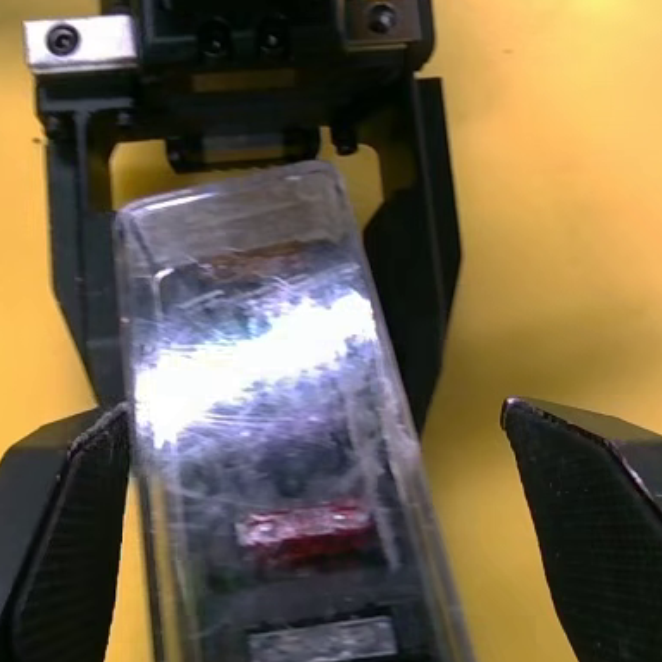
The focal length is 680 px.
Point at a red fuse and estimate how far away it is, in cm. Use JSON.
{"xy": [304, 535], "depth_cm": 9.5}
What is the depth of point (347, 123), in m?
0.142
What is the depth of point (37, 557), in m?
0.064
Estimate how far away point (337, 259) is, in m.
0.115
